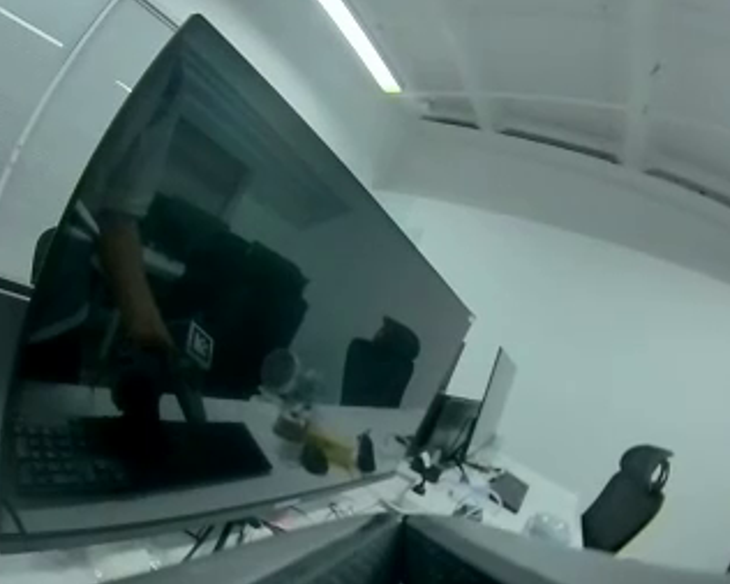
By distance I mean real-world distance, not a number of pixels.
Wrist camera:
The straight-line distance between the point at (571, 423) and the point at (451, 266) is 5.5 feet.
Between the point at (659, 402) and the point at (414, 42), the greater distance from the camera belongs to the point at (414, 42).
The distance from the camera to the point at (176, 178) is 0.7 feet.
